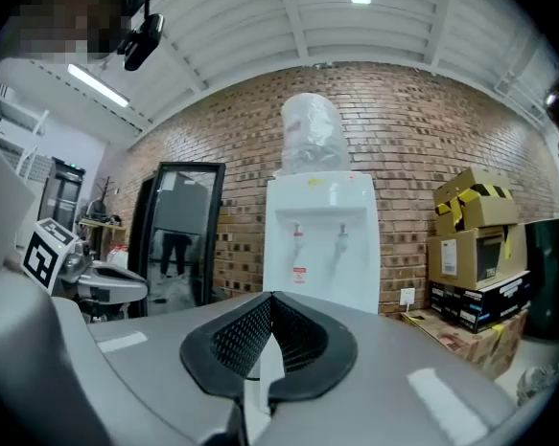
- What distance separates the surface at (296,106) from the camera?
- 51.1cm
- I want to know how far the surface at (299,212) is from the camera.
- 38.6cm
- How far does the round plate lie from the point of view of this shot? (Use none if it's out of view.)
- none
